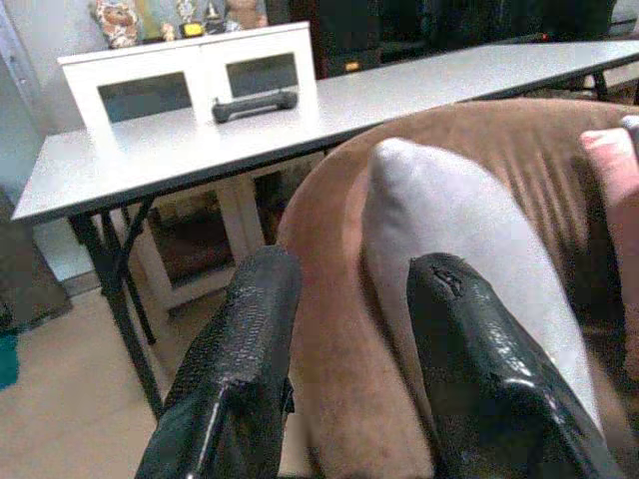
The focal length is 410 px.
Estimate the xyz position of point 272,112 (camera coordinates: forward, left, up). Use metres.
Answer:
(0.938, 0.118, 0.296)

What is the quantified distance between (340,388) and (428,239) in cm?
17.5

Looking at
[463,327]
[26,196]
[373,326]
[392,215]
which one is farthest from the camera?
[26,196]

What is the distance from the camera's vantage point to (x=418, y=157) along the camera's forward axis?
33.0 centimetres

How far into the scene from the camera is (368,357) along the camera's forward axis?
42.0 cm

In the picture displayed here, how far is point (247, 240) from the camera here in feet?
4.691

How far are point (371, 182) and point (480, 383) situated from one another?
0.295m

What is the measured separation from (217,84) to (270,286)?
1.242 m

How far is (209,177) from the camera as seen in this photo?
0.642 meters

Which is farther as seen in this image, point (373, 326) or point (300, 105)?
point (300, 105)

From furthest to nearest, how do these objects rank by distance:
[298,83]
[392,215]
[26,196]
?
[298,83] → [26,196] → [392,215]

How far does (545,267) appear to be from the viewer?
0.407 metres

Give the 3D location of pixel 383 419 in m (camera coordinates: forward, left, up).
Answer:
(0.404, -0.060, -0.177)

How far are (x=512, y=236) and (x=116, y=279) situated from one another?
59.2cm

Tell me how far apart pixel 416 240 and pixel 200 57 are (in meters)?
1.033

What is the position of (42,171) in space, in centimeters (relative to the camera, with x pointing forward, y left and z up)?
(73.3, 50.8, 12.7)

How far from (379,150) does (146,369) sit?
65.3 centimetres

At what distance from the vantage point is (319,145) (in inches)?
26.79

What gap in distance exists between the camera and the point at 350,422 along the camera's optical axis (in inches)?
15.57

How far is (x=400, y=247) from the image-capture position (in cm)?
35.2

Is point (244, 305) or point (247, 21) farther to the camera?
point (247, 21)

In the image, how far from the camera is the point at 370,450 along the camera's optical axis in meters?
0.398

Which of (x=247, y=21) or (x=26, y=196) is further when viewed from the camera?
(x=247, y=21)
